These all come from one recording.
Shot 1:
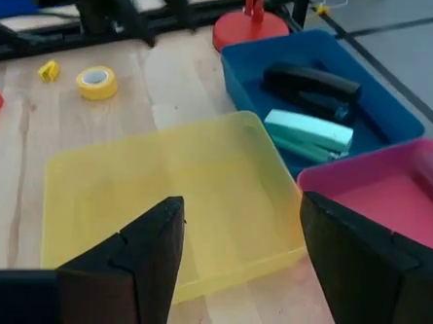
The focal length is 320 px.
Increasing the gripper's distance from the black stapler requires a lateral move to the left.
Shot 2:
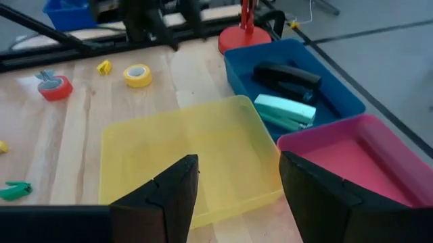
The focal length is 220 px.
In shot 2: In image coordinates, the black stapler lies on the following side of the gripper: right.
